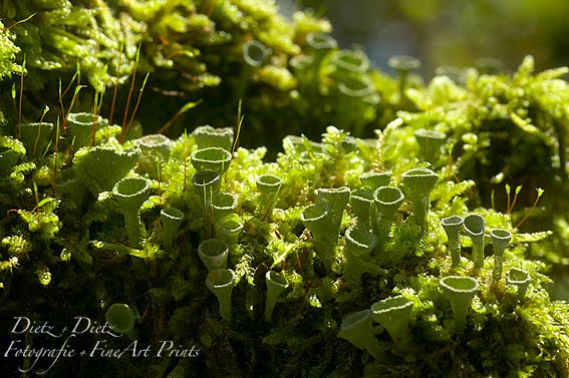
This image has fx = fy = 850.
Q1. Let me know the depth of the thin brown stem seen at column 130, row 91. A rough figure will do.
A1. 17 centimetres

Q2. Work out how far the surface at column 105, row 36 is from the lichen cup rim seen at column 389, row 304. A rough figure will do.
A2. 9 centimetres

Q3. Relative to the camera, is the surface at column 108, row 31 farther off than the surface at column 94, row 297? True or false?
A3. true

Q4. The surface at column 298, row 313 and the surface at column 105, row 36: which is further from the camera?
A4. the surface at column 105, row 36

